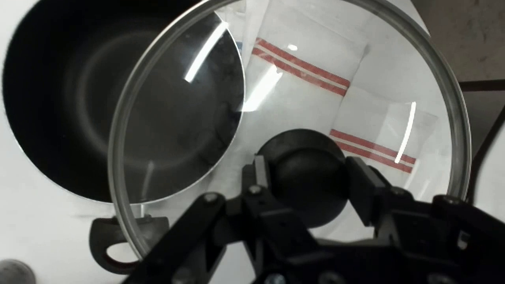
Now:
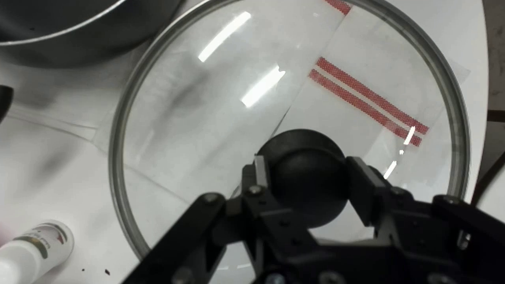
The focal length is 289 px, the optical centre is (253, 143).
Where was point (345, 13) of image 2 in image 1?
[344, 95]
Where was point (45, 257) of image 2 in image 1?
out of view
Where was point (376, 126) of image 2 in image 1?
[382, 166]
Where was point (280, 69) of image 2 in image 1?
hidden
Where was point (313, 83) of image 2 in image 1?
hidden
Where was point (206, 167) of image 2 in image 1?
hidden
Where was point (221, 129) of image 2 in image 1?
hidden
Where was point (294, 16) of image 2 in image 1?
[309, 106]
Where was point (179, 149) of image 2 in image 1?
hidden
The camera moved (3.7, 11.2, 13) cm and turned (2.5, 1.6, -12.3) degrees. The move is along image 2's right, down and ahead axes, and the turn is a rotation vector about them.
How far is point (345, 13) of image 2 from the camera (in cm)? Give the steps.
Match in image 1: (344, 95)
Lens distortion: small
Without the rotation = (344, 95) rotated by (-2.5, -1.6, 12.3) degrees = (342, 127)
Disparity in y = 127 - 13 = 114 px
Pixels from centre = 127 - 143 = -16 px
Depth = (focal length × move down - pixels from centre × move ahead) / disparity = (289 × 11.2 - (-16) × 13) / 114 = (3236.8 - (-208)) / 114 = 3444.8 / 114 = 30.2 cm
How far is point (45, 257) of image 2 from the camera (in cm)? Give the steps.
Match in image 1: out of view, so can't triangulate
Estimated depth ≈ 26.5 cm
